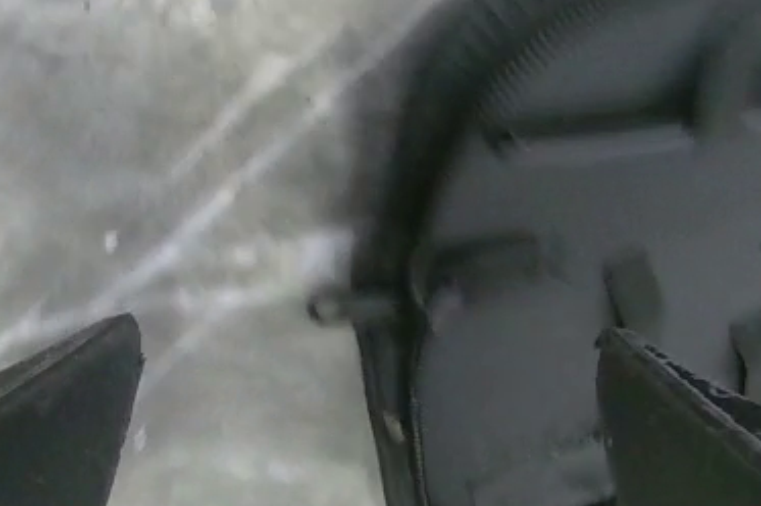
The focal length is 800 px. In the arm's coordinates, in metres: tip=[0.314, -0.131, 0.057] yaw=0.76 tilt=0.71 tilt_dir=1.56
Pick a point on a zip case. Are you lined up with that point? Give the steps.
Zip case: pixel (666, 117)
Going straight down, the gripper lands at: (280, 260)
Gap right in the picture ≈ 0.105 m
Gap up in the picture ≈ 0.025 m
Picture right, in the arm's axes = (cos(yaw), sin(yaw)) = (cos(0.76), sin(0.76)) = (0.725, 0.689)
Picture up, in the arm's axes = (-sin(yaw), cos(yaw)) = (-0.689, 0.725)
Move = gap right × picture right + gap up × picture up = 0.105 × (0.725, 0.689) + 0.025 × (-0.689, 0.725) = (0.059, 0.090) m
Target = tip + move = (0.314, -0.131) + (0.059, 0.090) = (0.373, -0.041) m
Distance to move = √(0.059² + 0.090²) = 0.108 m
Lined up (within 0.02 m)? 0.108 ≥ 0.02, so no
